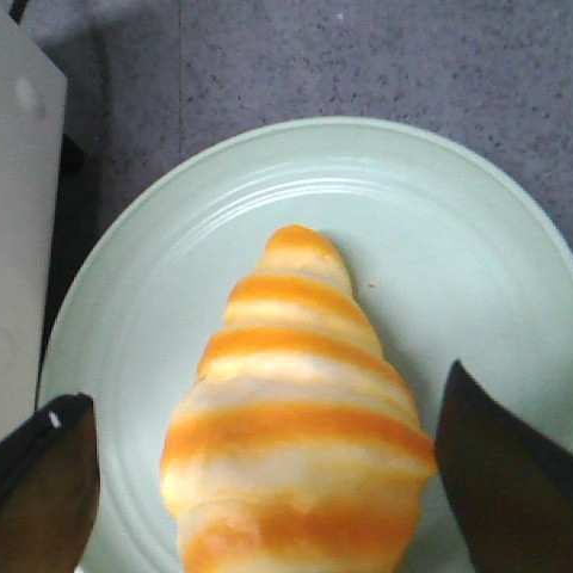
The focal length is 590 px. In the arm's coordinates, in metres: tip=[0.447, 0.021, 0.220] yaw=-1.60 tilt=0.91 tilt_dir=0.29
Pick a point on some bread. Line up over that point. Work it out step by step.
Bread: at (297, 418)
Spot straight below the gripper: (324, 465)
Gap right in the picture ≈ -0.005 m
Gap up in the picture ≈ 0.013 m
Picture right, in the arm's axes = (cos(yaw), sin(yaw)) = (cos(-1.60), sin(-1.60)) = (-0.029, -1.000)
Picture up, in the arm's axes = (-sin(yaw), cos(yaw)) = (1.000, -0.029)
Move = gap right * picture right + gap up * picture up = -0.005 * (-0.029, -1.000) + 0.013 * (1.000, -0.029) = (0.013, 0.005) m
Goal = tip + move = (0.447, 0.021) + (0.013, 0.005) = (0.460, 0.026) m
Length of the move = sqrt(0.013^2 + 0.005^2) = 0.014 m
Lined up already (within 0.02 m)? 0.014 < 0.02, so yes
